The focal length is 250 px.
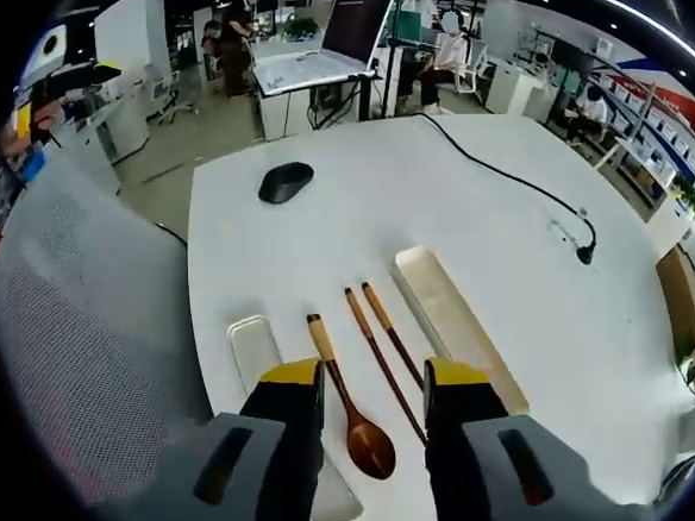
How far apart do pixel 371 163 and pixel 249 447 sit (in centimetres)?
47.1

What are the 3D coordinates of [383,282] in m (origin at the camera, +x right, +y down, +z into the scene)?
(0.044, 0.027, 0.306)

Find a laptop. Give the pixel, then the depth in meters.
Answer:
(331, 45), 0.583 meters

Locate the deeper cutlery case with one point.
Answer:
(456, 324)

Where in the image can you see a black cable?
(500, 174)

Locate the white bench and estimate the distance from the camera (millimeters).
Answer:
(475, 198), 399 millimeters

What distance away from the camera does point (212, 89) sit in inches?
137.80

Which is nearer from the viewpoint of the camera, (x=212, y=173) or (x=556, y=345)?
(x=556, y=345)

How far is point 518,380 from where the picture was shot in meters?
0.22

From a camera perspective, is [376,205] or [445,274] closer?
[445,274]

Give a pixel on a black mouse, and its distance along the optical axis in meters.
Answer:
(285,181), 0.377 meters

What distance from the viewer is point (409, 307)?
28.5 cm

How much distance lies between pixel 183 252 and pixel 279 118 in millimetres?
2057

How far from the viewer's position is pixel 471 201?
0.39 meters

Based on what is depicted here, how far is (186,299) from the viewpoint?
1.067ft

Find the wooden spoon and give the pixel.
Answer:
[354,409]

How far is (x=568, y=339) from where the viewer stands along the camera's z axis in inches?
9.42

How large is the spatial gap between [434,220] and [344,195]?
14.9 cm

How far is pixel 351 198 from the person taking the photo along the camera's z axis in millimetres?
394

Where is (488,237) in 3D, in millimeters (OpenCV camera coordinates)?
(218, -35, 346)

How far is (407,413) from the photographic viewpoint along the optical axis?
8.47 inches

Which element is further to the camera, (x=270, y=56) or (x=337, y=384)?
(x=270, y=56)

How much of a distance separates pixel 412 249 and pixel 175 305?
13.74 inches
